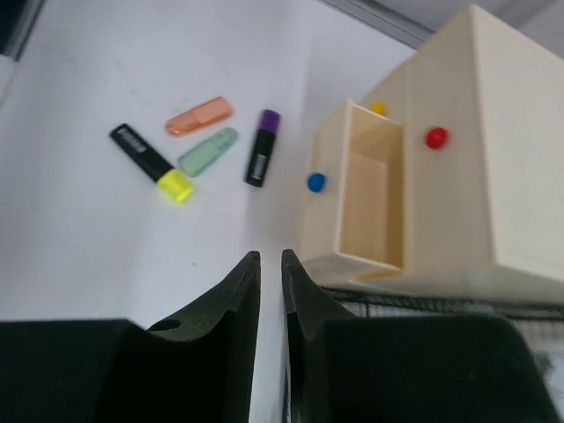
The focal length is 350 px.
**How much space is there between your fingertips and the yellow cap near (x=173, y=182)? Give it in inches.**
10.1 inches from the fingertips.

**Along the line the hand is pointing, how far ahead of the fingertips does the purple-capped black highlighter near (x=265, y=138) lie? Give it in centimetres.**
Roughly 27.2 centimetres ahead of the tips.

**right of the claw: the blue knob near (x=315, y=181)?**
yes

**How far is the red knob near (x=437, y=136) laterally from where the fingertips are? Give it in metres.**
0.132 metres to the right, roughly.

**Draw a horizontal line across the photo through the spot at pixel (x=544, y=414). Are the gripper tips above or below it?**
In the photo, the gripper tips are above the spot at pixel (x=544, y=414).

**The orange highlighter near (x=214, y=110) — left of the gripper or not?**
yes

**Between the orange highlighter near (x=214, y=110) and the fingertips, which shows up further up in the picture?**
The orange highlighter near (x=214, y=110) is further up in the picture.

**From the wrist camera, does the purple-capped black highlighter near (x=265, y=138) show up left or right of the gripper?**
It's left for the purple-capped black highlighter near (x=265, y=138).

